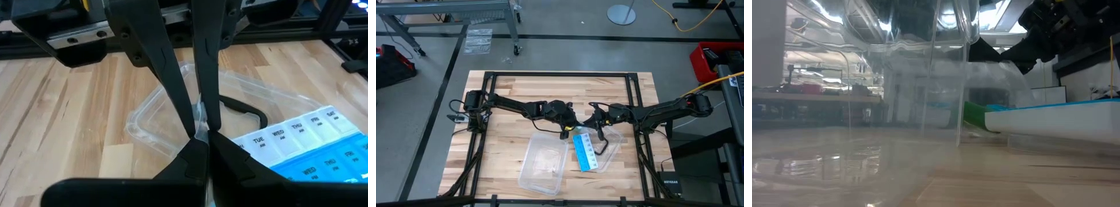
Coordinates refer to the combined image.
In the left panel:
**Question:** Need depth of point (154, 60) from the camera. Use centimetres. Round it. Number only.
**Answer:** 11

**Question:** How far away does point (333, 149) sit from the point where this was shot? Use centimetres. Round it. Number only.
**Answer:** 22

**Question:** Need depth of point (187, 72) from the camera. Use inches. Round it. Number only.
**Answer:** 15

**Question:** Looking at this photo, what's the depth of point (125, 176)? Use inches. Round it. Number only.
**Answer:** 10

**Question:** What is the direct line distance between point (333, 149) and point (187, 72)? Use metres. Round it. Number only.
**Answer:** 0.25

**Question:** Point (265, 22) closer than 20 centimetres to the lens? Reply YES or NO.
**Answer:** YES

